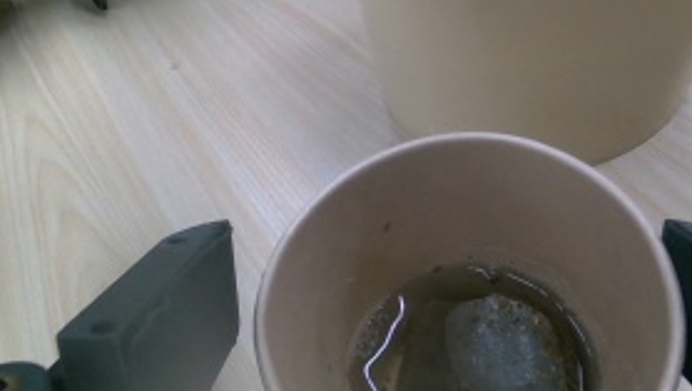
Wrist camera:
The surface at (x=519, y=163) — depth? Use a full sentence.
The camera's distance to the surface at (x=519, y=163) comes out to 10.4 cm.

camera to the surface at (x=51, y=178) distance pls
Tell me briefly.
The depth of the surface at (x=51, y=178) is 27.2 cm.

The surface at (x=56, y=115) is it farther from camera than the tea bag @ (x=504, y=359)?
yep

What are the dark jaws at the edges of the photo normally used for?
Gripping objects

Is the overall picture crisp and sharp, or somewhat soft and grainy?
Somewhat soft and grainy

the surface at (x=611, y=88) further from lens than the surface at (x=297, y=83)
nope

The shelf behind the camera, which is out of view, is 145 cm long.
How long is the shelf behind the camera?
The shelf behind the camera is 145 cm long.

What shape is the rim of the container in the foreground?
Round

